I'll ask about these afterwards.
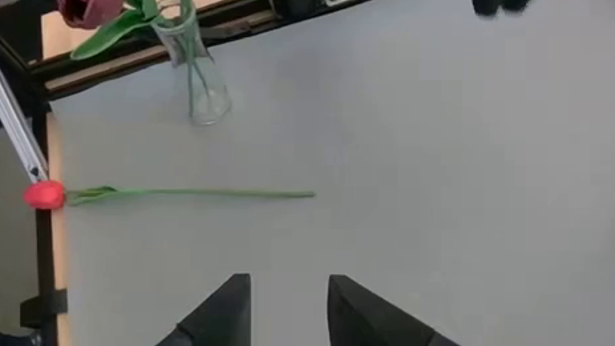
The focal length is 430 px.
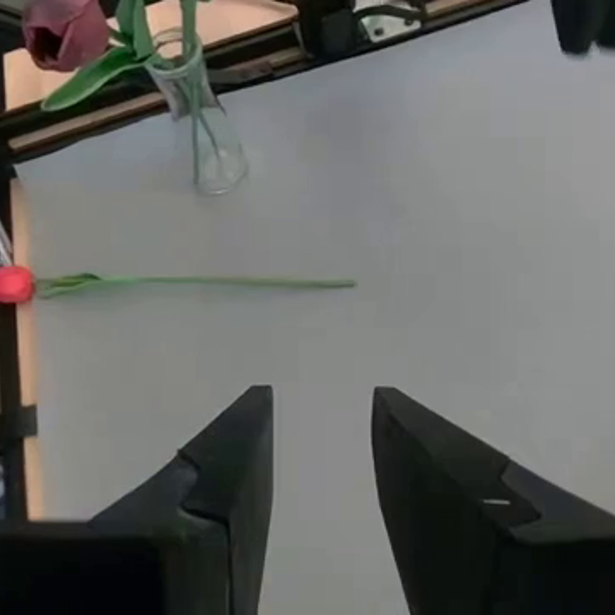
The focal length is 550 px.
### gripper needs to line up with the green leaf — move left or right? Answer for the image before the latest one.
left

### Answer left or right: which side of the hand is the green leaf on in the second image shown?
left

